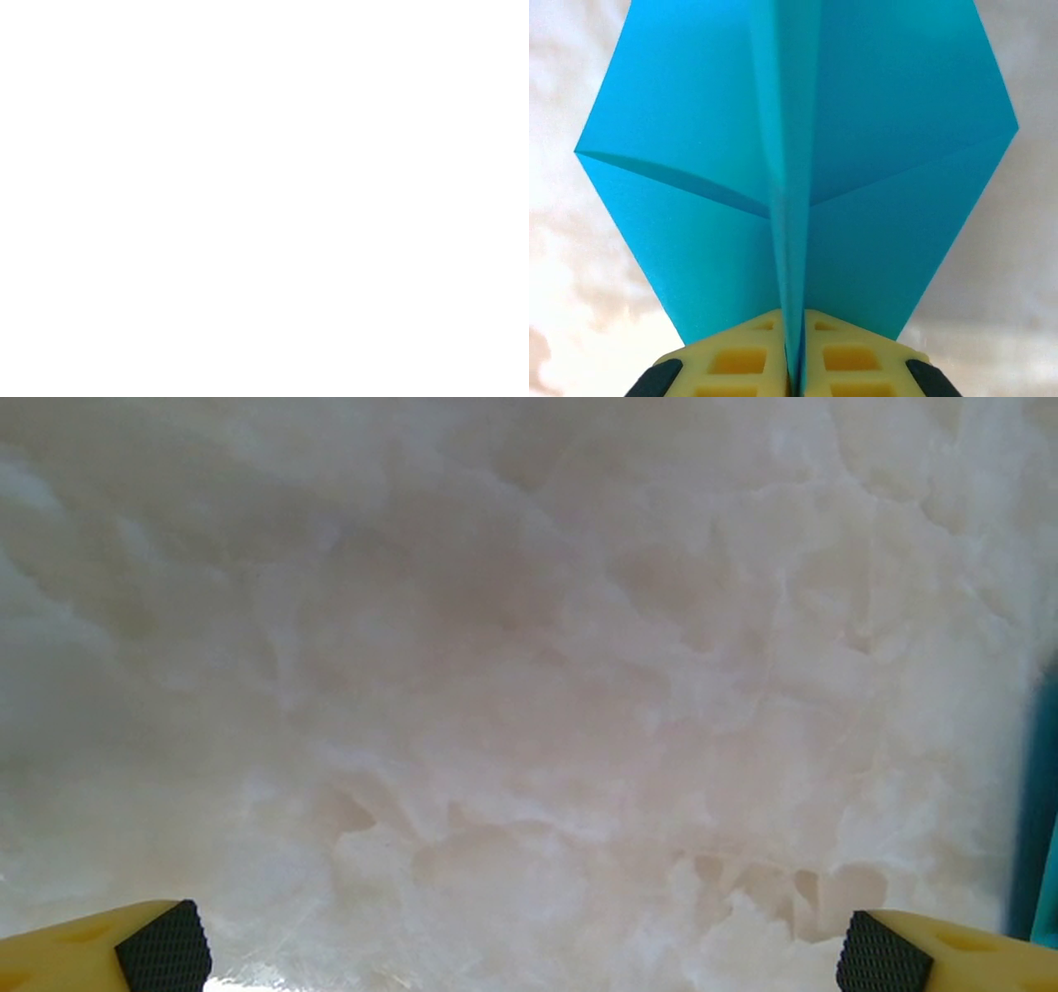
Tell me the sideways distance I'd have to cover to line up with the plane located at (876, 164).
0.7 inches to the right

